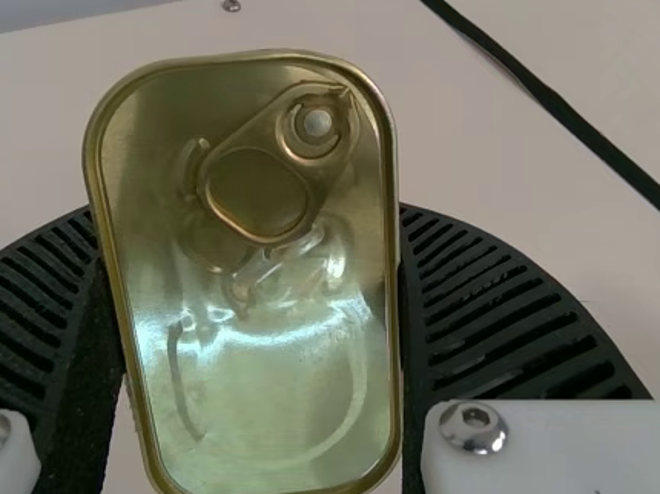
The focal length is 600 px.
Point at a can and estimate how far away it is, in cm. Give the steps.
Location: (241, 169)
Edge pixels: (115, 298), (397, 268)
Apparent size = √((397 − 115)² + (298 − 268)²) = 284 px
Real size ≈ 5.1 cm
Depth = focal length × real size / apparent size = 600 × 5.1 / 284 = 10.8 cm
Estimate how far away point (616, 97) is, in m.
0.488
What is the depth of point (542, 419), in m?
0.068
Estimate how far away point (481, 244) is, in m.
0.111
